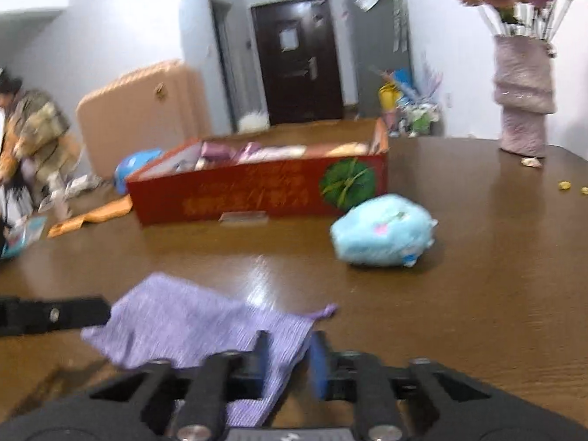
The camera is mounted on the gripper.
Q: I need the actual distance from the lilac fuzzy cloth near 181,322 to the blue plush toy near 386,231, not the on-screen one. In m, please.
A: 0.159 m
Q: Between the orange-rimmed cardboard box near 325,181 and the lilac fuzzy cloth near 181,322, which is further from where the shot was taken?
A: the orange-rimmed cardboard box
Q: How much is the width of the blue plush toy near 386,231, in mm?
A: 82 mm
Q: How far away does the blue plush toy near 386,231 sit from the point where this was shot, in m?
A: 0.235 m
